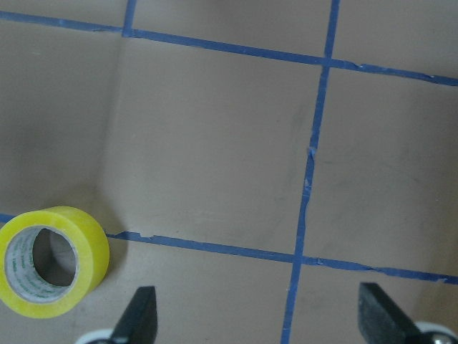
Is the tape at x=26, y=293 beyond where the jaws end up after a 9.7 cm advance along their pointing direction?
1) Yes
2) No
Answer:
1
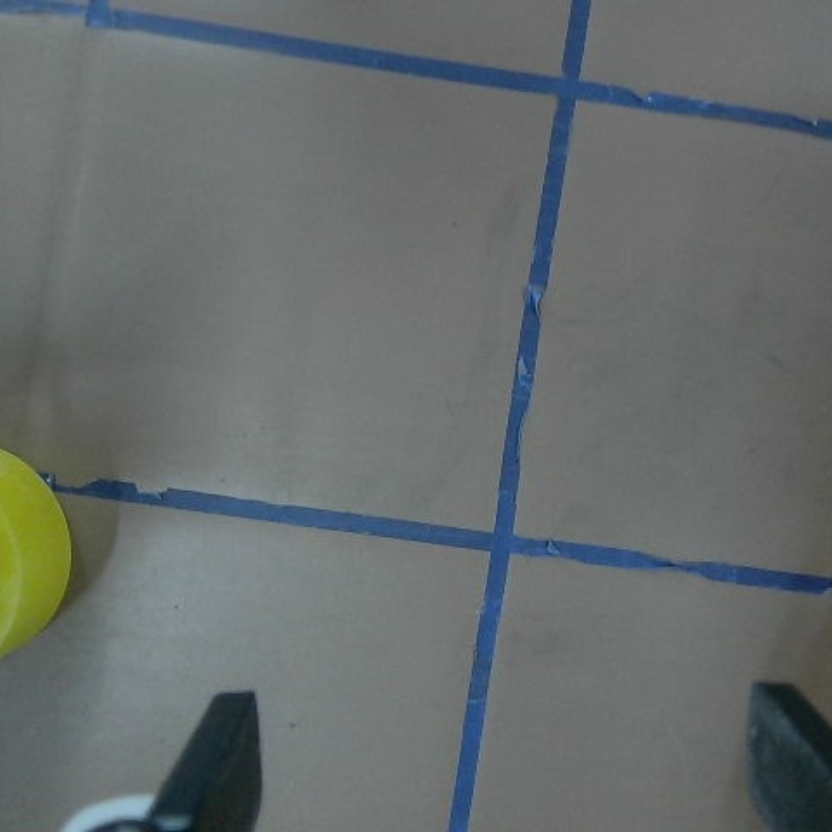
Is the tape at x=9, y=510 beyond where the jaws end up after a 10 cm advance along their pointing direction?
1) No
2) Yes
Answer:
2
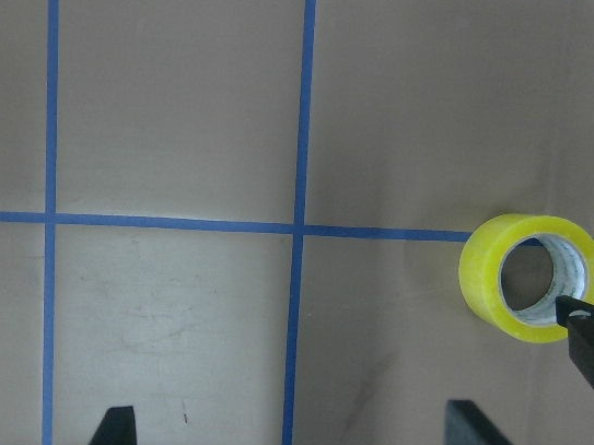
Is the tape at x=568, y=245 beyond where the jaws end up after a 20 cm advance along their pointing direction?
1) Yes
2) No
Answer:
1
